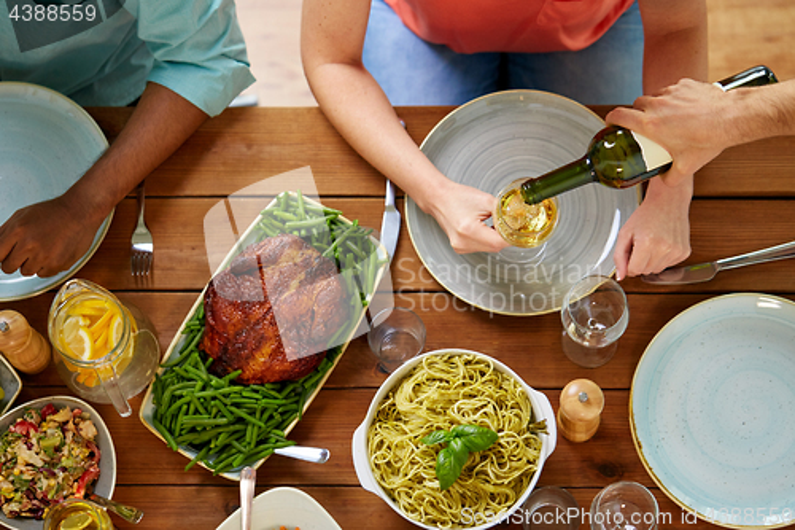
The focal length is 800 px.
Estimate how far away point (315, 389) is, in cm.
93.0
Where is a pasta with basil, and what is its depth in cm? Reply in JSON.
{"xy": [445, 411], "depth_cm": 91.5}
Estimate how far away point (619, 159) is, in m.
0.830
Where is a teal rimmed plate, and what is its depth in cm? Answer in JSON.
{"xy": [501, 161], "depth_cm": 99.3}
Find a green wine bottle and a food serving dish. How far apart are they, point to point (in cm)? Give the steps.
Green wine bottle: pixel (624, 153), depth: about 82.6 cm
Food serving dish: pixel (185, 330), depth: about 93.7 cm
Gap in the image plane: about 52.2 cm
Depth gap = 93.7 - 82.6 = 11.1 cm
Total distance = sqrt(gap in the image plane^2 + depth gap^2) = sqrt(52.2^2 + 11.1^2) = 53.4 cm
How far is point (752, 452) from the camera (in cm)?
90.9
